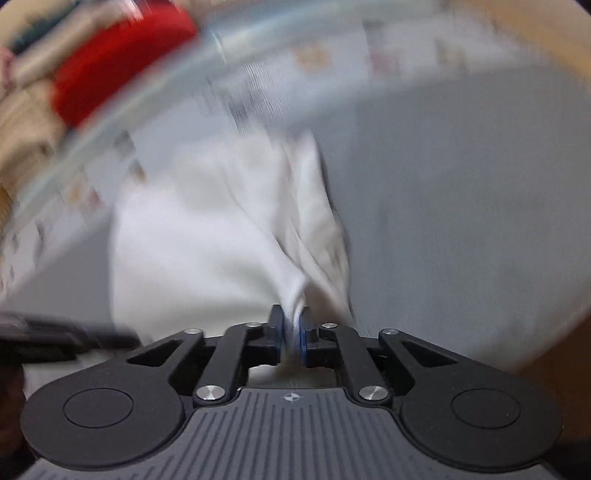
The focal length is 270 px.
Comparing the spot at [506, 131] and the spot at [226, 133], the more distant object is the spot at [226, 133].
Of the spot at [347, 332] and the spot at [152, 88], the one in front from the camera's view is the spot at [347, 332].
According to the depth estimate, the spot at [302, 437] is 4 centimeters from the camera.
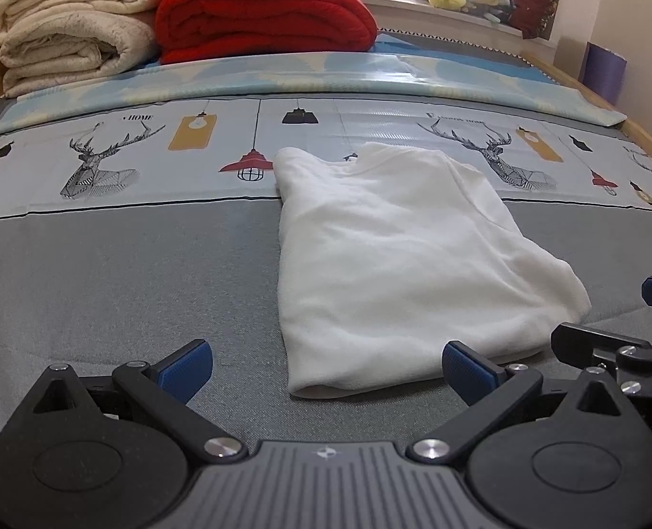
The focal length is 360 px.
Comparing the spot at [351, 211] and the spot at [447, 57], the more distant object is the spot at [447, 57].
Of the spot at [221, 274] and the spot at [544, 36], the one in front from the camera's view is the spot at [221, 274].
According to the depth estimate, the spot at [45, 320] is 25 centimeters from the camera.
